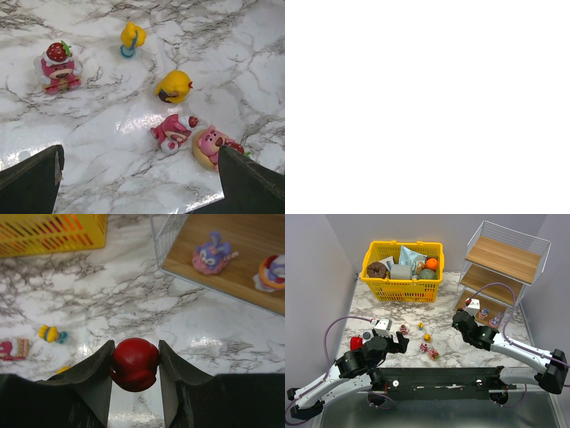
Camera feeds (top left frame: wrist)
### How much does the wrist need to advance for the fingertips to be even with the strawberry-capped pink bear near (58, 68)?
~15.9 cm

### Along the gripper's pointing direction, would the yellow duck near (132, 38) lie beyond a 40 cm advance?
nope

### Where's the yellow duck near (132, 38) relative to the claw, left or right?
left

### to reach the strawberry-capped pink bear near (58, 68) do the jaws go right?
nope

